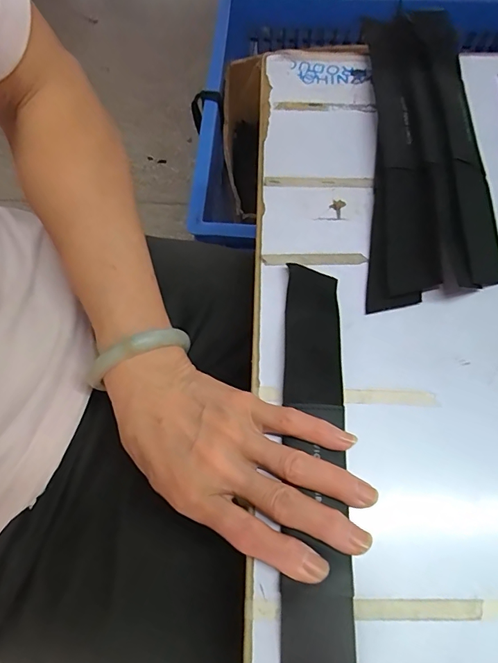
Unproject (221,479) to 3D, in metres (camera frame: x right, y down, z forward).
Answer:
(-0.015, 0.084, 0.243)

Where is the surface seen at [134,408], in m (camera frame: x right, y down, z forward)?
(-0.070, 0.048, 0.264)

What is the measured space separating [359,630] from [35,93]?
0.348 metres

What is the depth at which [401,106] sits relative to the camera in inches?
13.59

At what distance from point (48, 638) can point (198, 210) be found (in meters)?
0.551

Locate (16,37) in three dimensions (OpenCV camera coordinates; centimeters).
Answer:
(-12.2, -15.4, 23.0)

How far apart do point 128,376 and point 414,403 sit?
7.13 inches

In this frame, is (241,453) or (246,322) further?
(246,322)

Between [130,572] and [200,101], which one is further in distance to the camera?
[200,101]

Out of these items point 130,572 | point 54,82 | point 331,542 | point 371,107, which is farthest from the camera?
point 371,107

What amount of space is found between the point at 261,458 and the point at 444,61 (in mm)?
353

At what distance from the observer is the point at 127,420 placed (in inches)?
10.46

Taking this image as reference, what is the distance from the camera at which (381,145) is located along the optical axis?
1.124ft

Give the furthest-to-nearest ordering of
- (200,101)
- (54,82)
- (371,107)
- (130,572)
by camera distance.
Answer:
(200,101), (371,107), (130,572), (54,82)

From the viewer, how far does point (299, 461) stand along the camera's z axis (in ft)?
0.788

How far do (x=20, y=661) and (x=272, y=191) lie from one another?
1.297ft

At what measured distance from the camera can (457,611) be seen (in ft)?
0.743

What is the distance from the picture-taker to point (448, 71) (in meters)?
0.351

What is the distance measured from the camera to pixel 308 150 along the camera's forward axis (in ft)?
1.283

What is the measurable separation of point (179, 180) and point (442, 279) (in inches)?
48.87

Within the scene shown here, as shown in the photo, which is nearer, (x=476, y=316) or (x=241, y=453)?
(x=241, y=453)

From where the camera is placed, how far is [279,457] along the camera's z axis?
24.3 centimetres

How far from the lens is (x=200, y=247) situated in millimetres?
426
